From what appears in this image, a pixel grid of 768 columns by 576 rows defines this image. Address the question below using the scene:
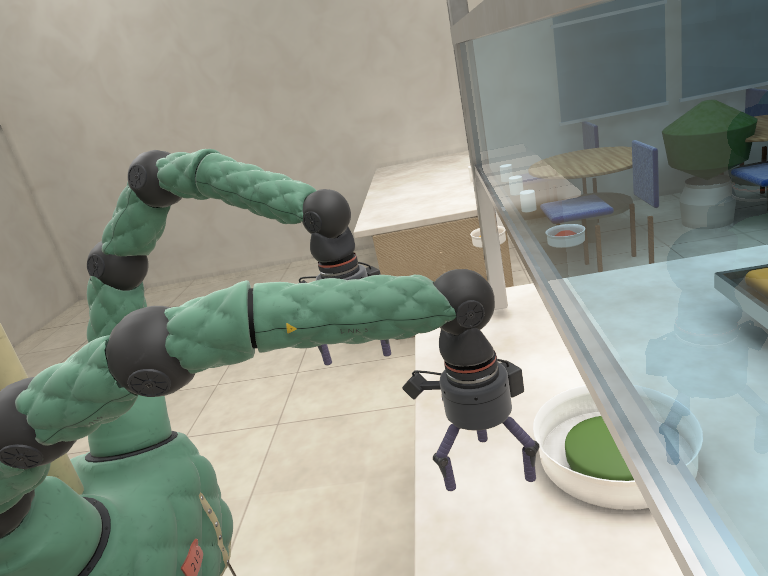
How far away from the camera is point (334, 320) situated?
59.1cm

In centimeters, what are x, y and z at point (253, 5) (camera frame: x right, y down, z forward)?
(-126.9, -274.8, 541.9)

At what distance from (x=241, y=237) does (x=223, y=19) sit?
2.239 metres

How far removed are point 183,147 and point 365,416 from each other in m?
4.075

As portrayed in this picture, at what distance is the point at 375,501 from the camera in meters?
2.630

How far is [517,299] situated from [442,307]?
5.431ft

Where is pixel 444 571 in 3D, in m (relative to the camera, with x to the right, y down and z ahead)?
(0.121, 0.569, 1.118)

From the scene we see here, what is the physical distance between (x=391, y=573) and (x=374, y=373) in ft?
5.230

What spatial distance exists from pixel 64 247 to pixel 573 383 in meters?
6.547

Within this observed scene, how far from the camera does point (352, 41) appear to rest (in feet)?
18.029

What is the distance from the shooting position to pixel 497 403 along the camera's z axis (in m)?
0.653

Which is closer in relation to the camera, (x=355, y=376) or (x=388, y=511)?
(x=388, y=511)

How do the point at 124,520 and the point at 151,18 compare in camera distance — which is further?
the point at 151,18

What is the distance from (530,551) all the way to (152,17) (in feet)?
19.740

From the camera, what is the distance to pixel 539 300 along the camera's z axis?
2147 millimetres

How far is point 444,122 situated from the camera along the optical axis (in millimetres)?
5743

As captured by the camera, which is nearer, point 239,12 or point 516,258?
point 516,258

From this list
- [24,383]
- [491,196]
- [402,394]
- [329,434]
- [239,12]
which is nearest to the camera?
[24,383]

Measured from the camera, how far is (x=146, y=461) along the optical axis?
1.007 metres

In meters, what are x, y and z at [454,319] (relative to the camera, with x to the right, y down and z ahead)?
(0.077, 0.035, 0.612)

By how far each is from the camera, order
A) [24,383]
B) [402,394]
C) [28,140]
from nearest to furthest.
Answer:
[24,383] → [402,394] → [28,140]

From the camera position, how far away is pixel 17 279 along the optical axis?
5.870 meters

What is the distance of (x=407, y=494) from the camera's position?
2629 millimetres
